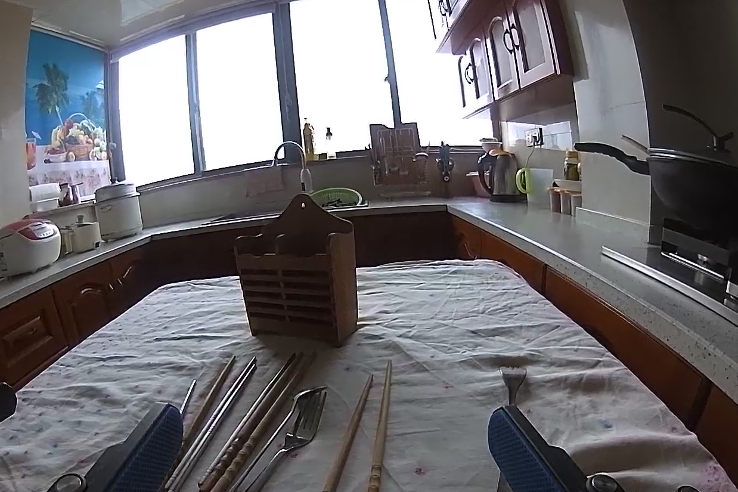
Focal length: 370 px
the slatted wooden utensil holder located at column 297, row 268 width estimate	16 centimetres
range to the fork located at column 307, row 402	34 centimetres
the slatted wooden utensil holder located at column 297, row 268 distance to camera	44 centimetres
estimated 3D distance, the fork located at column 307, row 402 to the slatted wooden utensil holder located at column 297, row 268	17 centimetres
